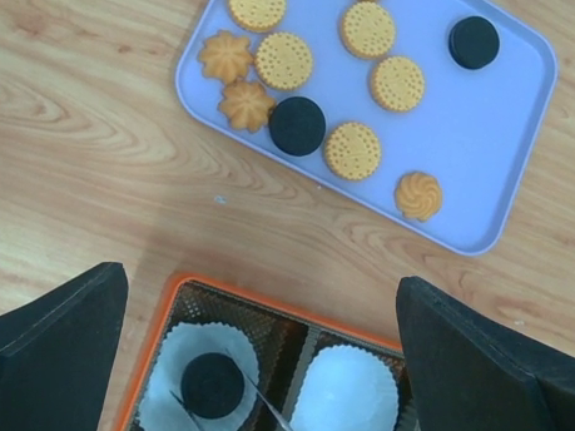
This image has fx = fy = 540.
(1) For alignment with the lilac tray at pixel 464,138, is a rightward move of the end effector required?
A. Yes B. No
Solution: A.
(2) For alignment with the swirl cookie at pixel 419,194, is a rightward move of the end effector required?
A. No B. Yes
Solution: B.
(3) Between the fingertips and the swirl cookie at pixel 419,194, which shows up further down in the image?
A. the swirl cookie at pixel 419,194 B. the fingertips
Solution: B.
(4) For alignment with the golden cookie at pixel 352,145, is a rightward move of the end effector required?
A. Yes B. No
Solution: A.
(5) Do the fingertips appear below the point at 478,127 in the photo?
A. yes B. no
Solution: A.
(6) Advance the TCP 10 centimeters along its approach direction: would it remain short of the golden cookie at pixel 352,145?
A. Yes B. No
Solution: A.
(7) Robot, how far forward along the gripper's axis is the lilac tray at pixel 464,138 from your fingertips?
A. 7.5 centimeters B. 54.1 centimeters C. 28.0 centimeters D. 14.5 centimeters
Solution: C.
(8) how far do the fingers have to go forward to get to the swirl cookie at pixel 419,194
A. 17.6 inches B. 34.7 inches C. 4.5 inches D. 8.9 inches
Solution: D.
